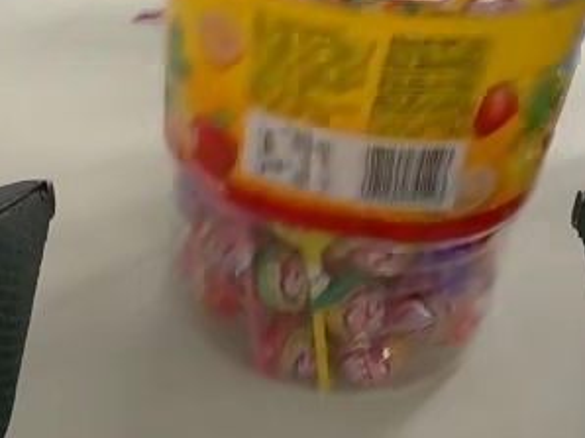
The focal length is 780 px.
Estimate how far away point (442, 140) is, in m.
0.199
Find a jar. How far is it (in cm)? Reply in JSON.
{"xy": [421, 89], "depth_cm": 19.1}
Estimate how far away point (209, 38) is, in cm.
20.8
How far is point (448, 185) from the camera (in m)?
0.208
